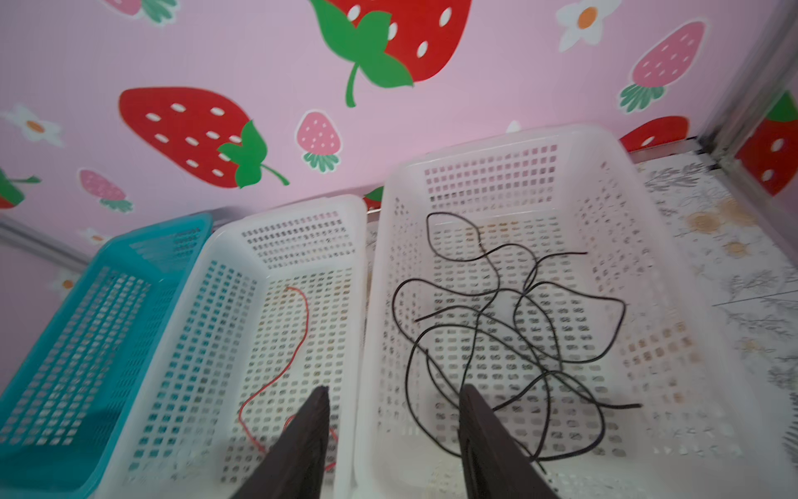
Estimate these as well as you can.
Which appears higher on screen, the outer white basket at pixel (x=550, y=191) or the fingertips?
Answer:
the outer white basket at pixel (x=550, y=191)
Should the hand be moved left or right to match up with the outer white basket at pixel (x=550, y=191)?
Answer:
right
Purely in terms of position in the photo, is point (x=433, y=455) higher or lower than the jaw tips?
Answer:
lower
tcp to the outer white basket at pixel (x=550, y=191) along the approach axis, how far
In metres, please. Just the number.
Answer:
0.301
